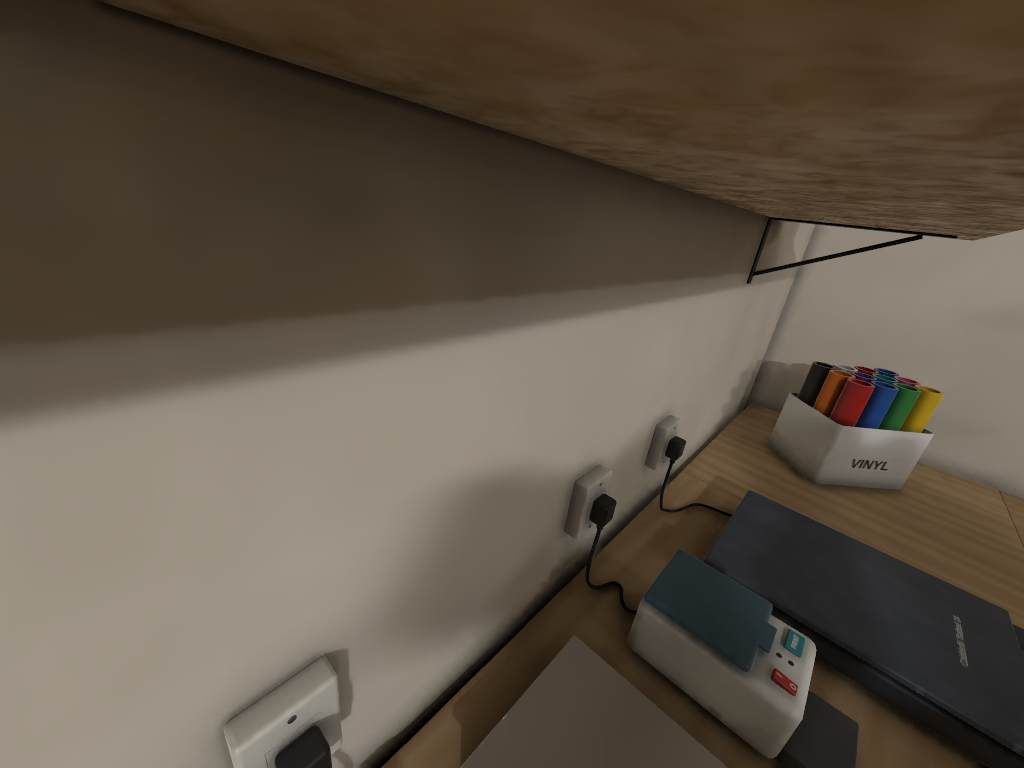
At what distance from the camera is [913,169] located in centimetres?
21.3

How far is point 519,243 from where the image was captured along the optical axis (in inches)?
12.09

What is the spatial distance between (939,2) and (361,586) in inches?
14.96

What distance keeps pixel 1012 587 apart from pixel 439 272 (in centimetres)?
114.8

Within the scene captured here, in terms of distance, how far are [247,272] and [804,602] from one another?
2.483 feet

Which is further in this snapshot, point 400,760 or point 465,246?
point 400,760

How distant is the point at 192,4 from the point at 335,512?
0.25m

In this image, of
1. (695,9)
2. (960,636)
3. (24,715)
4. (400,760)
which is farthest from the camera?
(960,636)

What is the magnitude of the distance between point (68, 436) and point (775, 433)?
129.8 cm

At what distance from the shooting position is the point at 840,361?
1232 millimetres

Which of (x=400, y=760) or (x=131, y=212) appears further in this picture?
(x=400, y=760)

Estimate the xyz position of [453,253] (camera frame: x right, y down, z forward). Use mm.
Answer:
(-38, -85, 265)

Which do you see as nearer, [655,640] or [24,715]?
[24,715]

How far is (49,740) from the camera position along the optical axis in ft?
0.63

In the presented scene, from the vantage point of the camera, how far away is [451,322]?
0.934ft

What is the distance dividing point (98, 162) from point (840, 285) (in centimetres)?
154.2

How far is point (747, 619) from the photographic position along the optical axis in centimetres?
48.4

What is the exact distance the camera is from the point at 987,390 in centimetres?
104.5

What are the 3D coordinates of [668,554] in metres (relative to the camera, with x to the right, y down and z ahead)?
(0.272, 0.296, 0.707)

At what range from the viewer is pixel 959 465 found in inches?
43.66

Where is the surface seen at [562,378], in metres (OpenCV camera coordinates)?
(0.053, -0.006, 0.426)

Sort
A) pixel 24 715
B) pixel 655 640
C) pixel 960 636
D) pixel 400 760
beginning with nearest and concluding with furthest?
pixel 24 715 < pixel 400 760 < pixel 655 640 < pixel 960 636

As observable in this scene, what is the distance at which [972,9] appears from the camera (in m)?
0.07
